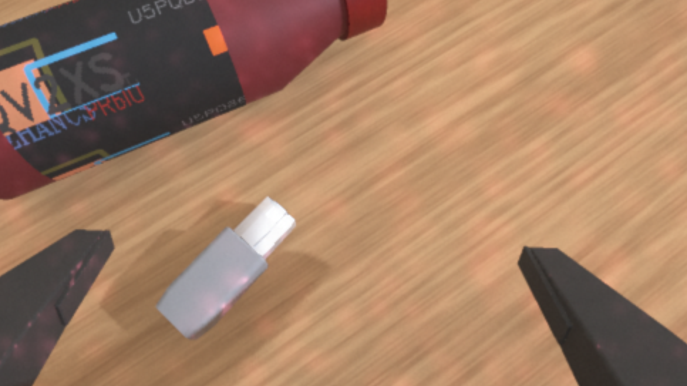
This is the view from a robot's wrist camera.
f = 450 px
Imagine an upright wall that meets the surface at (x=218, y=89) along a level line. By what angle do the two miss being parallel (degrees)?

16 deg

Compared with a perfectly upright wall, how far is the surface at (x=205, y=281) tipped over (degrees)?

90 deg

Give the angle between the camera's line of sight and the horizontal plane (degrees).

72 deg

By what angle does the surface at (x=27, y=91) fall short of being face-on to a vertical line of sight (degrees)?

29 deg

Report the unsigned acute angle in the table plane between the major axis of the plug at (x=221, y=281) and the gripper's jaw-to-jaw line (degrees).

51 deg

